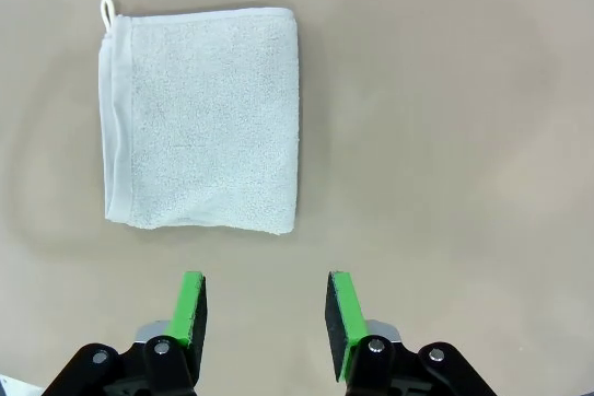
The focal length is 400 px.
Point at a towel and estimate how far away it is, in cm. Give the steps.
Pixel: (201, 116)
Opposite edges: (193, 225), (202, 12)
Size in the image = √((202 − 193)² + (225 − 12)²) = 213 px
True size ≈ 19.0 cm
Distance = focal length × true size ÷ size in the image = 400 × 19.0 ÷ 213 = 35.7 cm
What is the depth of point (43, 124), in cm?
36.1
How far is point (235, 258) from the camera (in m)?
0.364
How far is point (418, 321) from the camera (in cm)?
35.5
